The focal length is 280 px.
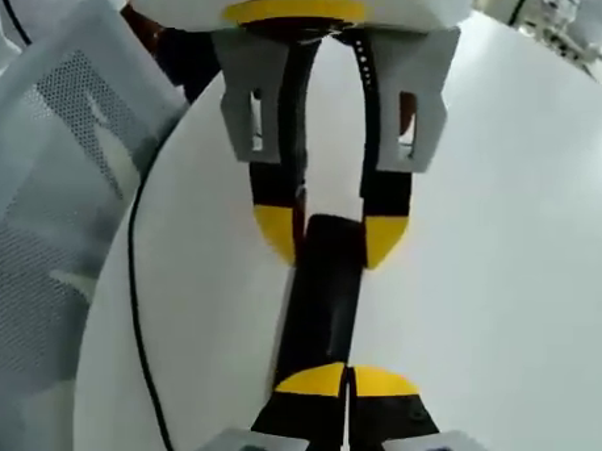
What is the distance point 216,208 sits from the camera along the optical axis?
19.2 cm

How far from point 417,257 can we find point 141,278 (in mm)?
190

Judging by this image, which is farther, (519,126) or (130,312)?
(519,126)

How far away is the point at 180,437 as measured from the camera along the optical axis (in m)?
0.13

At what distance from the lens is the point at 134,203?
0.20 meters

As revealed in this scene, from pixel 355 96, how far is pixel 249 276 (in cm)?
18.3

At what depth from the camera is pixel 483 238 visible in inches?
6.67

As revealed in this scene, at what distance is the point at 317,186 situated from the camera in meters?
0.19

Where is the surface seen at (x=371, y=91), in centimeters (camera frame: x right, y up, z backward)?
(2.4, 4.9, -9.0)

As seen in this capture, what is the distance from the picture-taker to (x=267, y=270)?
171 mm

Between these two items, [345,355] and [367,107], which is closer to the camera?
[367,107]

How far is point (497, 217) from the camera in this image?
0.18m

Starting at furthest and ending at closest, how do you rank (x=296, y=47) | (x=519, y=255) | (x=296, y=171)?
(x=519, y=255), (x=296, y=171), (x=296, y=47)

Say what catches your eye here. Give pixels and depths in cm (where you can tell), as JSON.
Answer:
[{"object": "black cable", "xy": [137, 325]}, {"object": "remote", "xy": [317, 312], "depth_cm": 14.2}, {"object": "mesh chair", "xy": [41, 233]}]

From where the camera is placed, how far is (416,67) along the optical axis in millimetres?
78

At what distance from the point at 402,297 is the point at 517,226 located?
0.383ft

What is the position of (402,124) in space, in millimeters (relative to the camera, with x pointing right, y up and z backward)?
(40, 42, -103)

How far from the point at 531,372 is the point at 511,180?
0.532 feet
